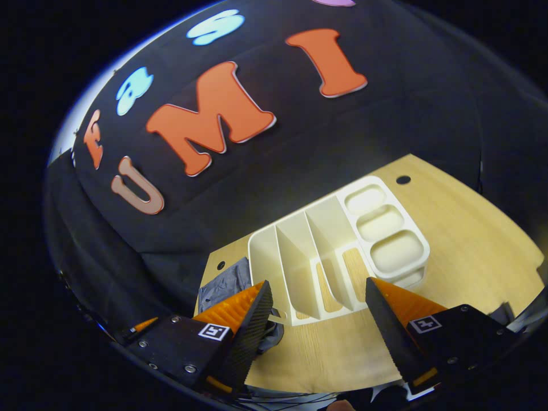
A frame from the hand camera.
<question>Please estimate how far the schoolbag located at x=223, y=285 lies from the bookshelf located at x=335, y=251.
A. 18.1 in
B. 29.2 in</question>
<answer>A. 18.1 in</answer>
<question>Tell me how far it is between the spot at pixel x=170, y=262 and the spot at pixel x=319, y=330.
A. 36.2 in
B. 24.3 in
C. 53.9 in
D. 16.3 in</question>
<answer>A. 36.2 in</answer>
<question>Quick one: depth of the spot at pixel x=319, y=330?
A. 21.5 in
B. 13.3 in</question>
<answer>B. 13.3 in</answer>
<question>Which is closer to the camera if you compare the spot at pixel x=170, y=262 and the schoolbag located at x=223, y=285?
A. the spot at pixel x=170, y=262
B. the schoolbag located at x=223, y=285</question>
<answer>B. the schoolbag located at x=223, y=285</answer>
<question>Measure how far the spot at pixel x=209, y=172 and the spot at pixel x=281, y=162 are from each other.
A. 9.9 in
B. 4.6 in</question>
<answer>A. 9.9 in</answer>
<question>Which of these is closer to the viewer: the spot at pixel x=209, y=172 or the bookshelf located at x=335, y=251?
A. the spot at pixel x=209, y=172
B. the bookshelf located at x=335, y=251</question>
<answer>B. the bookshelf located at x=335, y=251</answer>
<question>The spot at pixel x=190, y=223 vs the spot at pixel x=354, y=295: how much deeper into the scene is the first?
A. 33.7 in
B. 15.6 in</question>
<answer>B. 15.6 in</answer>
